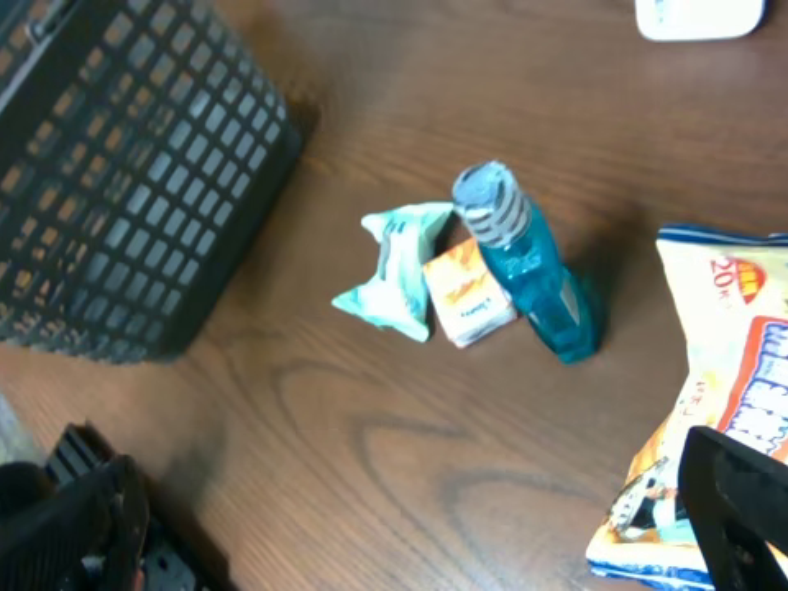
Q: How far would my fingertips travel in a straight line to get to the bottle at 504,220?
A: 18.4cm
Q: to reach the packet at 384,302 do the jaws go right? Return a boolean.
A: false
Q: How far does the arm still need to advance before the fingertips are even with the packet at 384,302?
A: 31.8cm
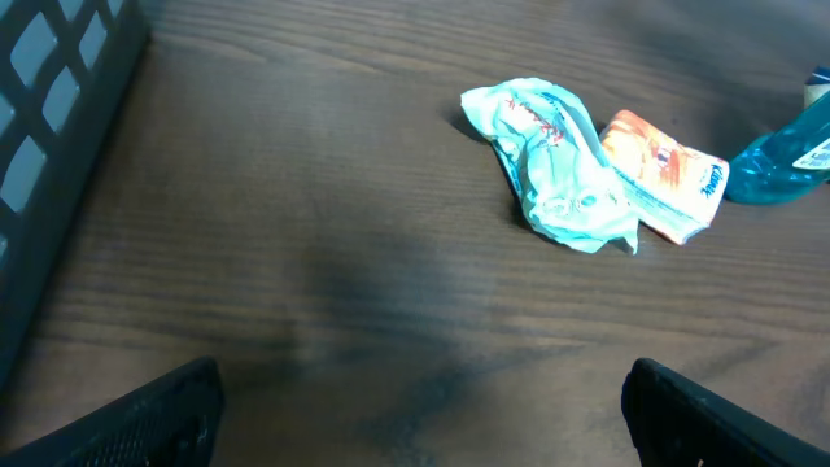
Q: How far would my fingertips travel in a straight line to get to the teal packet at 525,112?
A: 17.4cm
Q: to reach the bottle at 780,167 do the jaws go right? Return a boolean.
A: true
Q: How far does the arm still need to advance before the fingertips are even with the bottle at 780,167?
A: 16.4cm
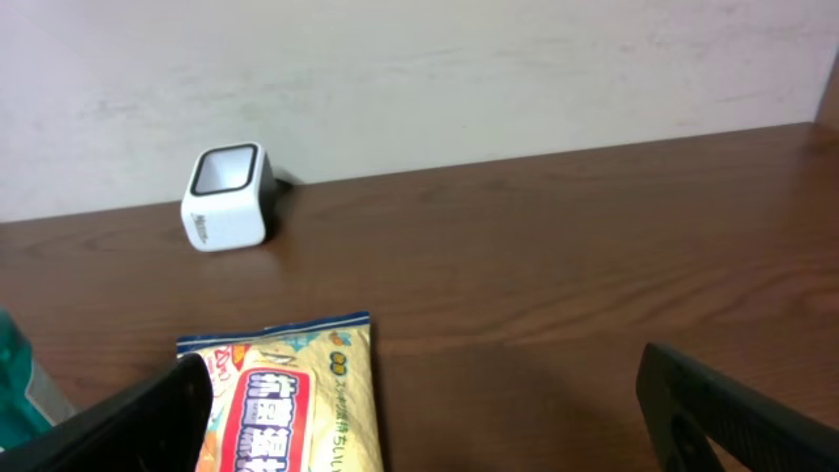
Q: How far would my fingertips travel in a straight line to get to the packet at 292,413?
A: 16.8cm
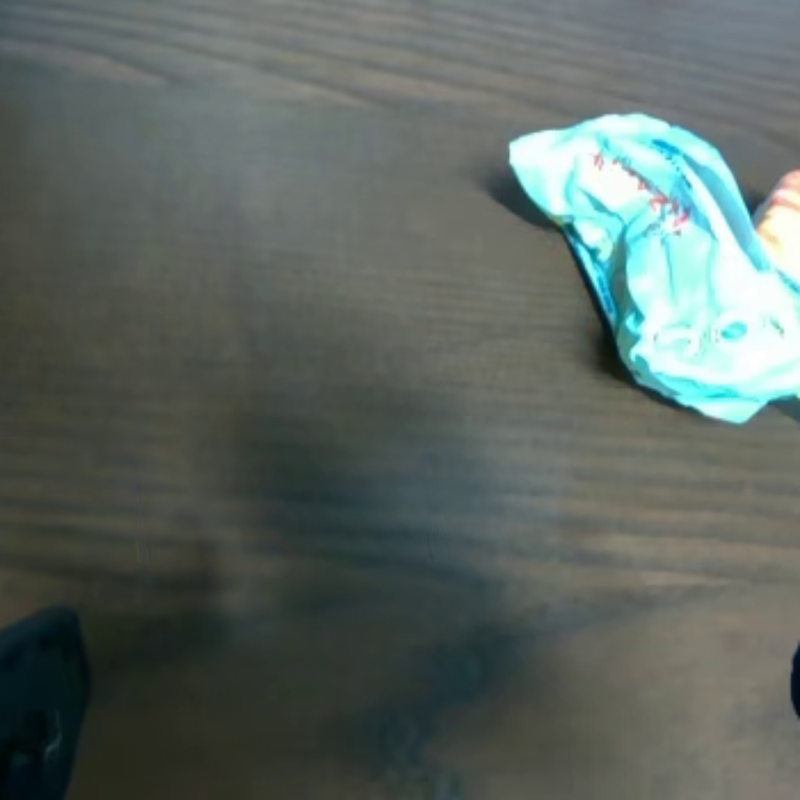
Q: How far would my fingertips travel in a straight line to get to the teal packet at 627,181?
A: 17.3cm
